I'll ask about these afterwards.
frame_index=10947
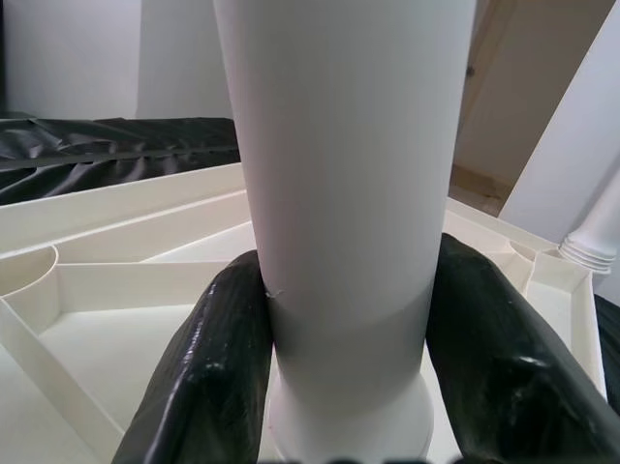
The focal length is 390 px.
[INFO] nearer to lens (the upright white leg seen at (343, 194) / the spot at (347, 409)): The upright white leg seen at (343, 194)
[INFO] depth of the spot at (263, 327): 2.9 in
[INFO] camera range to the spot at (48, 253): 8.8 in
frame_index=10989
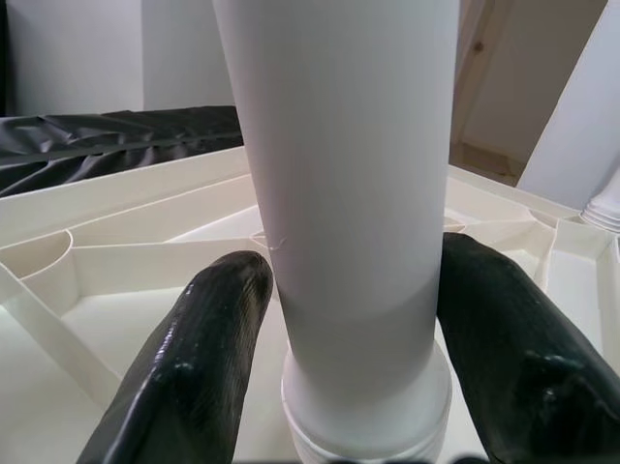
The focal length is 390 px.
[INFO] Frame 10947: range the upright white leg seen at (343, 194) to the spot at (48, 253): 8.9 in
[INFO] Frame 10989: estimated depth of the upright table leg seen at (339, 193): 2.6 in
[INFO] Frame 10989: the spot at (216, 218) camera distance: 13.4 in
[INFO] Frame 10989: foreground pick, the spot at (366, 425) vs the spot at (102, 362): The spot at (366, 425)
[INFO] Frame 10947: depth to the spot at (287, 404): 3.5 in
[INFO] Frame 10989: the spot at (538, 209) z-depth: 15.0 in
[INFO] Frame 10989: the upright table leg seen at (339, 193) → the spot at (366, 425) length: 2.1 in
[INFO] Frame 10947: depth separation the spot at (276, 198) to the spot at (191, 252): 9.9 in
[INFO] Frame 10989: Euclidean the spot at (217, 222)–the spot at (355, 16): 11.7 in
